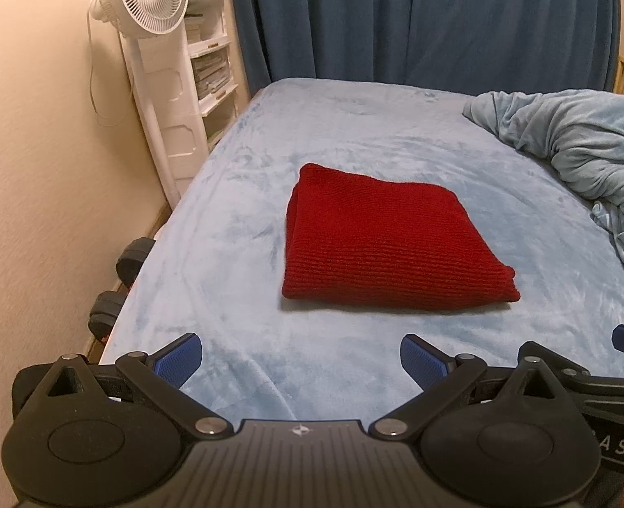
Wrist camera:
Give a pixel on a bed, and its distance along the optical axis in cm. (x=238, y=218), 52.3cm
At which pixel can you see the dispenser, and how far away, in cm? No dispenser in view, so I can't say.
